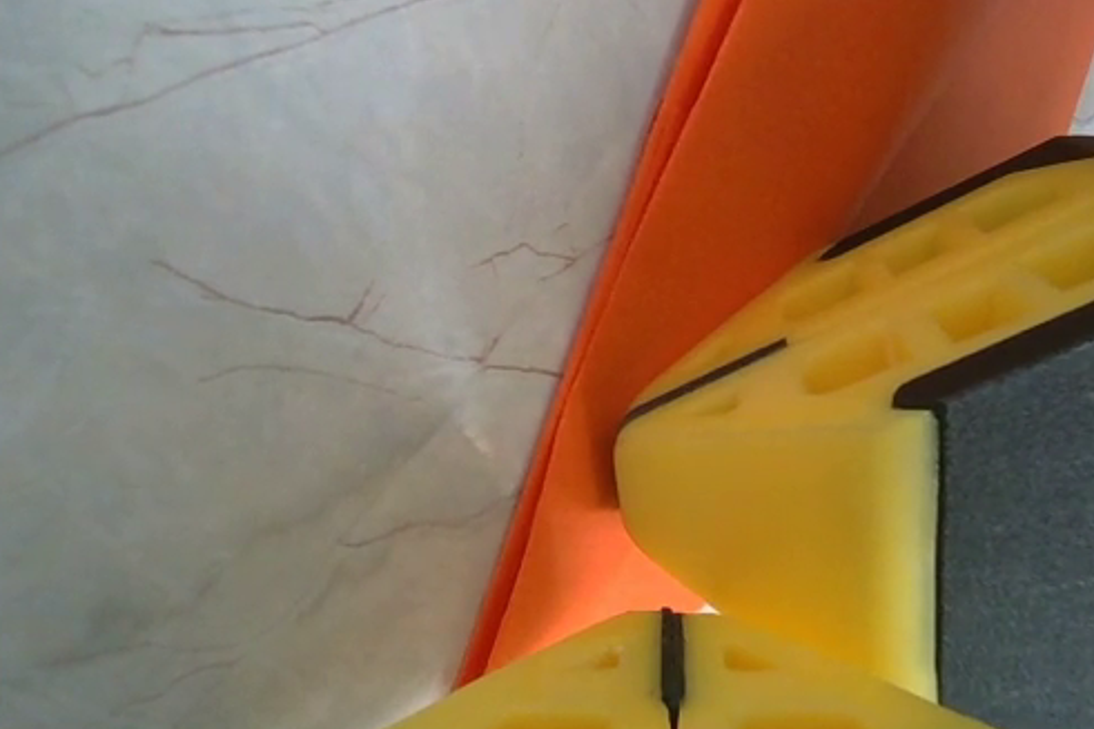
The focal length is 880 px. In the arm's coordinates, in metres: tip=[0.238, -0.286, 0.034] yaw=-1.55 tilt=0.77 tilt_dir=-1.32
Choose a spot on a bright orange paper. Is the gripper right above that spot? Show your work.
Bright orange paper: pixel (899, 16)
Spot straight below the gripper: (577, 599)
Error right in the image ≈ 0.054 m
Error up in the image ≈ 0.067 m
Image right, in the arm's axes = (cos(yaw), sin(yaw)) = (cos(-1.55), sin(-1.55)) = (0.021, -1.000)
Image up, in the arm's axes = (-sin(yaw), cos(yaw)) = (1.000, 0.021)
Move = error right × image right + error up × image up = 0.054 × (0.021, -1.000) + 0.067 × (1.000, 0.021) = (0.068, -0.053) m
Target = tip + move = (0.238, -0.286) + (0.068, -0.053) = (0.306, -0.339) m
Length of the move = √(0.068² + (-0.053)²) = 0.086 m
Lined up (within 0.02 m)? 0.086 ≥ 0.02, so no
